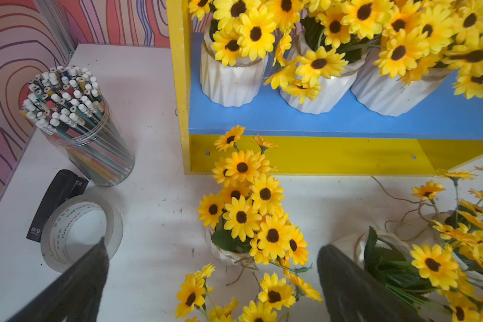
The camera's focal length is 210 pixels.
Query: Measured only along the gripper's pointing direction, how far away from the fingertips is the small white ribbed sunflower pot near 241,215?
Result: About 95 mm
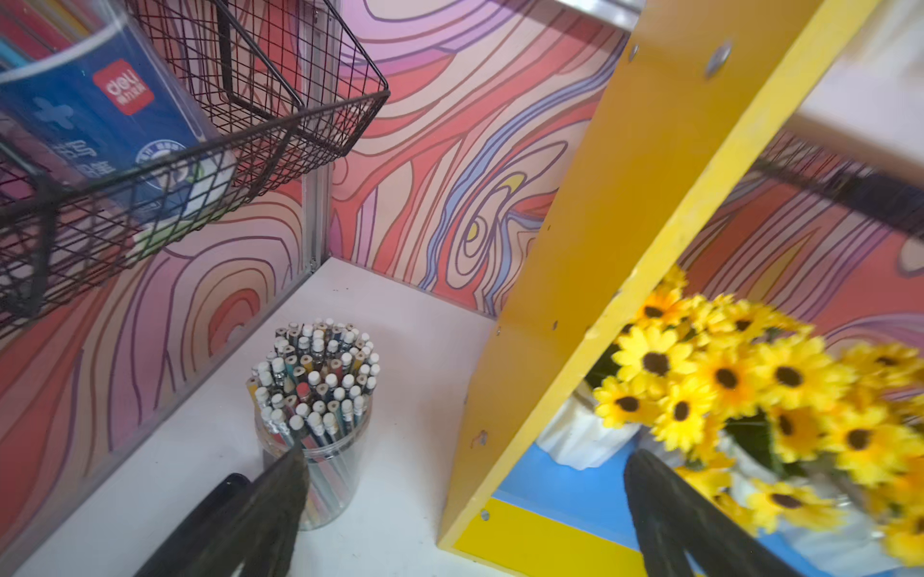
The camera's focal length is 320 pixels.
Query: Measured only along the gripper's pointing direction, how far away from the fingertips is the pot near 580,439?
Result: About 110 mm
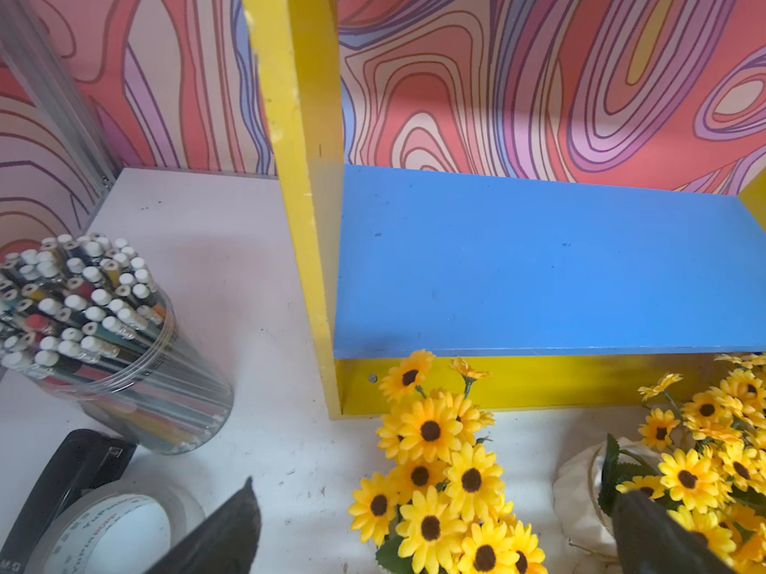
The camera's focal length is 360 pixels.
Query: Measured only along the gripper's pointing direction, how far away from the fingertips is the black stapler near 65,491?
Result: About 123 mm
